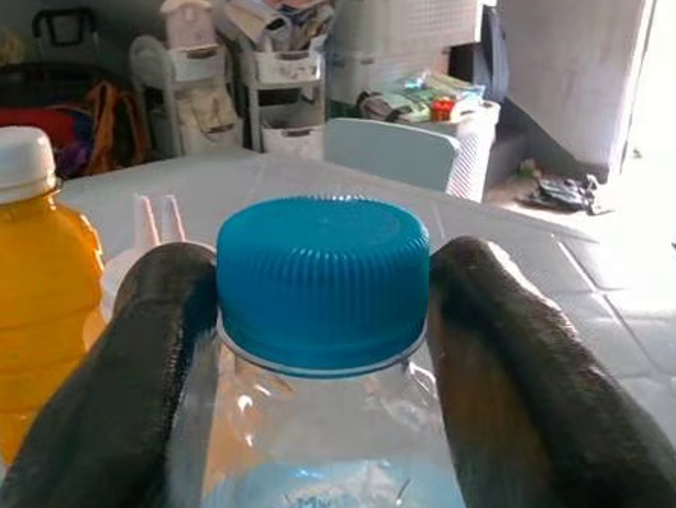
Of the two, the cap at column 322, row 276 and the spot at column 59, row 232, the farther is the spot at column 59, row 232.
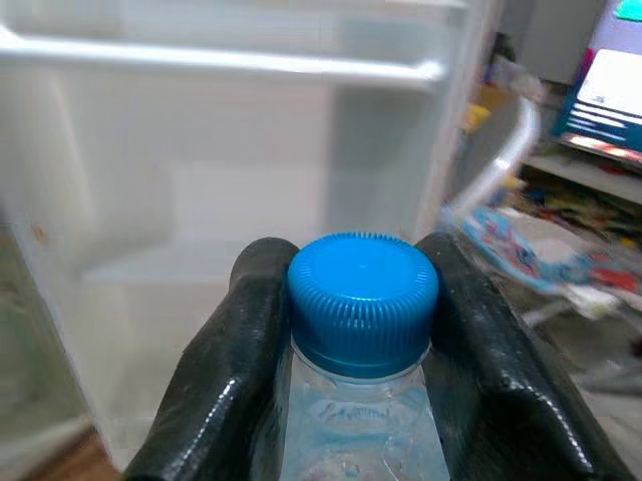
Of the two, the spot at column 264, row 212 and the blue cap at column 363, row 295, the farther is the spot at column 264, row 212.
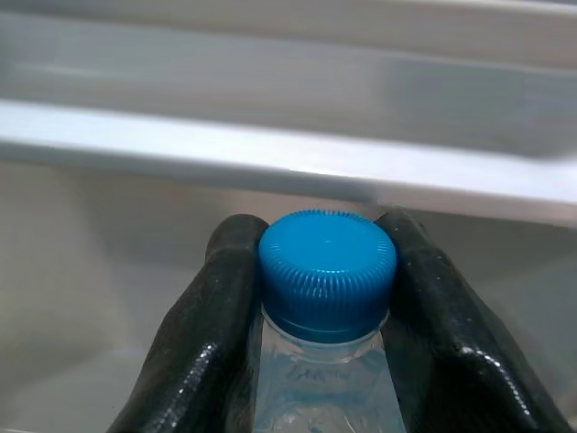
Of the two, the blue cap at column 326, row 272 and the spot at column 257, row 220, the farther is the spot at column 257, row 220.
